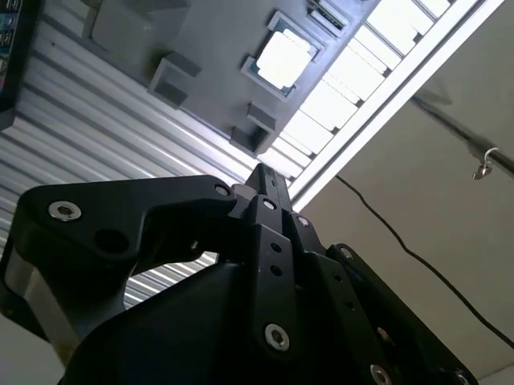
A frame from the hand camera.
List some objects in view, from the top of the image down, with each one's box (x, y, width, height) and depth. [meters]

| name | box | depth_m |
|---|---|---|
| black electronic device | [82, 0, 297, 157] | 0.315 |
| metal rod | [411, 96, 103, 82] | 0.479 |
| metal hook | [473, 148, 27, 32] | 0.483 |
| black electronic device | [0, 164, 478, 221] | 0.069 |

